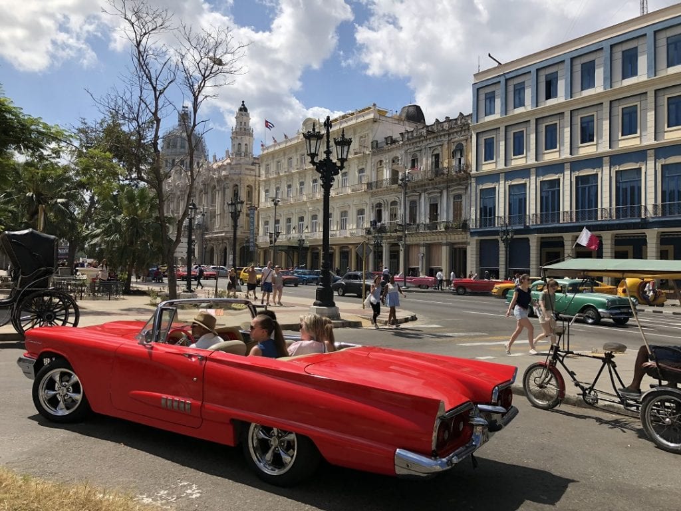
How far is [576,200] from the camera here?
3606 cm

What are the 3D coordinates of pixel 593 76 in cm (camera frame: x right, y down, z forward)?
(1656, -1168, 3516)

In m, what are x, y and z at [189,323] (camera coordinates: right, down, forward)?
(-1.44, 0.64, 5.12)

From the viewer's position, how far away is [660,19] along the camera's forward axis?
104 feet

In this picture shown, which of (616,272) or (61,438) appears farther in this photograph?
(616,272)

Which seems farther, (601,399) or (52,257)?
(52,257)

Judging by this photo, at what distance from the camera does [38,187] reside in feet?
95.1

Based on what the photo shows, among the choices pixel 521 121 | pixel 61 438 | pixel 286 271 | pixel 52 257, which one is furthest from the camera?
pixel 286 271

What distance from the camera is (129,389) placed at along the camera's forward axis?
180 inches

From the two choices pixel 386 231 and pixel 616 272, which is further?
pixel 386 231

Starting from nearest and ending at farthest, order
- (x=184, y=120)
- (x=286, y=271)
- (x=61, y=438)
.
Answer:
1. (x=61, y=438)
2. (x=184, y=120)
3. (x=286, y=271)

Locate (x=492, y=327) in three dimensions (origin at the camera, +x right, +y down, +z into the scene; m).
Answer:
(4.72, 2.24, 16.69)

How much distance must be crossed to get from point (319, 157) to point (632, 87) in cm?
3332

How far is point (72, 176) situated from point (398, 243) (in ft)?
93.3

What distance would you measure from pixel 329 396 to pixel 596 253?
3457 cm

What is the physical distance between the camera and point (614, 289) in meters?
27.6

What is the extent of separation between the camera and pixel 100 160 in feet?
64.7

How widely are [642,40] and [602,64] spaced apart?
2.54 metres

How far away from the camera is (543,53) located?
37.9 m

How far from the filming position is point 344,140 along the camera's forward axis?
634 inches

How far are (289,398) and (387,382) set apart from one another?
0.70 metres

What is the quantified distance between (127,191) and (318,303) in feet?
49.5

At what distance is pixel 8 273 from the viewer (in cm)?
1107
